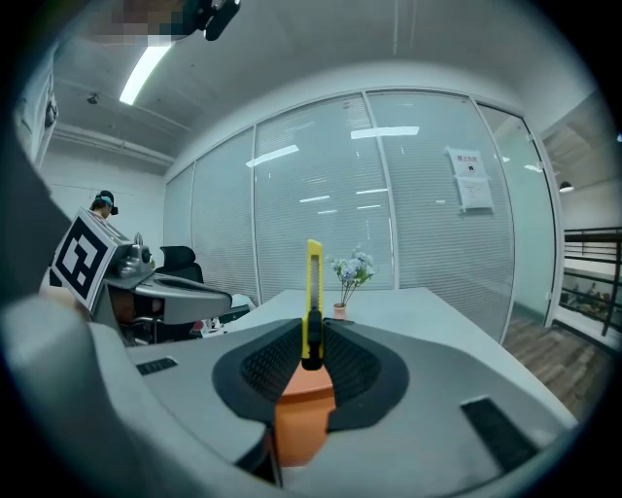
(1) Point to the knife, then give the depth in centimetres. It may not be in the frame, in which case answer 'unknown'.
Solution: (x=312, y=291), 11.6 centimetres
